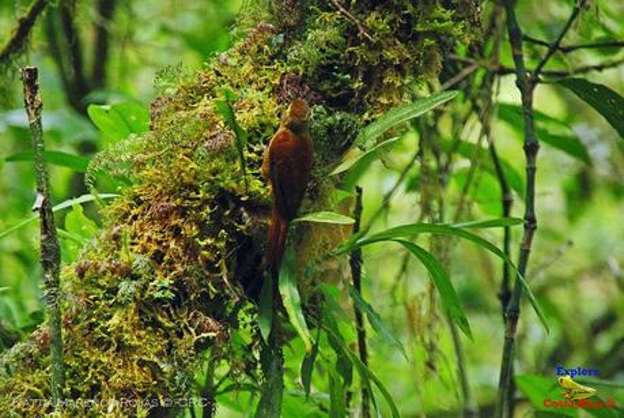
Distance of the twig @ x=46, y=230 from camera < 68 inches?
Yes.
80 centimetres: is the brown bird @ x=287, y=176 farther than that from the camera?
Yes.
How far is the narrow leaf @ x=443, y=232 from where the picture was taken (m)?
1.162 metres.
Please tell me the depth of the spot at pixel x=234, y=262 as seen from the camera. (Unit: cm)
115.0 centimetres.
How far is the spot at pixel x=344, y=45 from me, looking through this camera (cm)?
118.6 centimetres.
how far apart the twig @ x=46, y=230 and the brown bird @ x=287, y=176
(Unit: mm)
201 millimetres.
